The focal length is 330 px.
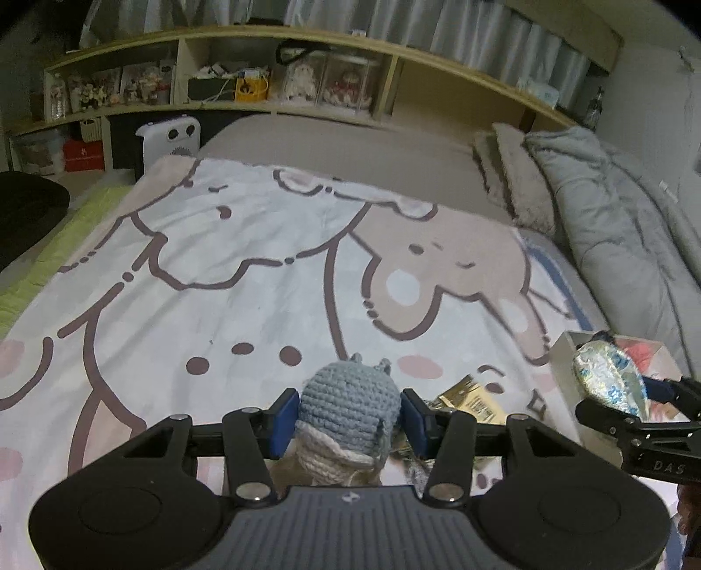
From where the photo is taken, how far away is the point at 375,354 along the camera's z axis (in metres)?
0.308

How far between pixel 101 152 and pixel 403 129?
1154 mm

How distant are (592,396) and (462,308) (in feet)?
0.738

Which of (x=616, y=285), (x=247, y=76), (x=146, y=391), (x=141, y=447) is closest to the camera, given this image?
(x=141, y=447)

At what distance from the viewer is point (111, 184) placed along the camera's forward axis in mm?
849

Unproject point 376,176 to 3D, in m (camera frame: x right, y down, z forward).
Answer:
(0.056, -0.305, 0.647)

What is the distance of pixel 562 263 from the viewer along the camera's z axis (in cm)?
63.8

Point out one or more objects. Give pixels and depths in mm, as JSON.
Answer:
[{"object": "crocheted whale", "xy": [348, 404], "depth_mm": 125}]

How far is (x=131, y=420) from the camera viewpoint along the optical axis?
0.633ft

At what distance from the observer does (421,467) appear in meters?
0.227

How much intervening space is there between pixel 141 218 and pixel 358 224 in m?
0.309

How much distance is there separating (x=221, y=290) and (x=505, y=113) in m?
1.346

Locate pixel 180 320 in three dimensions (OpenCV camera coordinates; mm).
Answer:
(-156, 0, 272)

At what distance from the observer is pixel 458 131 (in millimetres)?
1116

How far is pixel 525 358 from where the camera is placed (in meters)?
0.353

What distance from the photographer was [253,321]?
0.982 feet

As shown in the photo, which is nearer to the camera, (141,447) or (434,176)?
(141,447)

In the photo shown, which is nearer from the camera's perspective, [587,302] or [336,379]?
[336,379]
